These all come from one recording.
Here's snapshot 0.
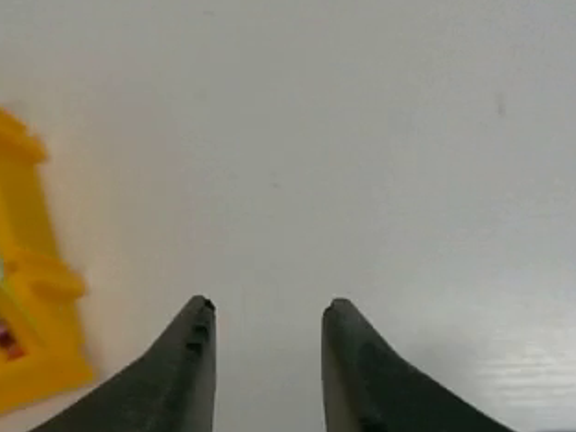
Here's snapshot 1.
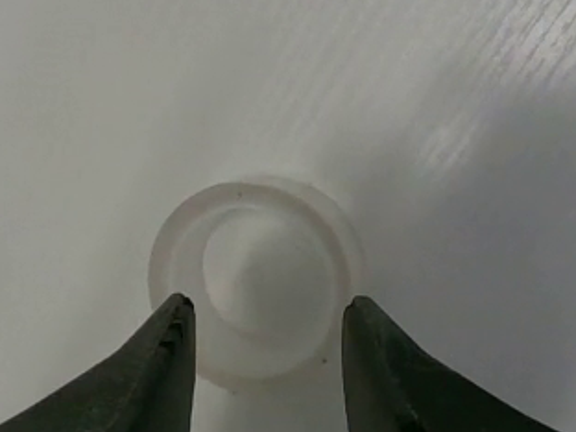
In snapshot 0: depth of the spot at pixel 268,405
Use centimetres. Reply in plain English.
The camera is 38.3cm from the spot at pixel 268,405.
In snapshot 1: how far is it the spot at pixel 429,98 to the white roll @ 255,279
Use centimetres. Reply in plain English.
Estimated: 6.3cm.
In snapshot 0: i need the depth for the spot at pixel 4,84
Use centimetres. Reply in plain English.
Maybe 45.7cm.
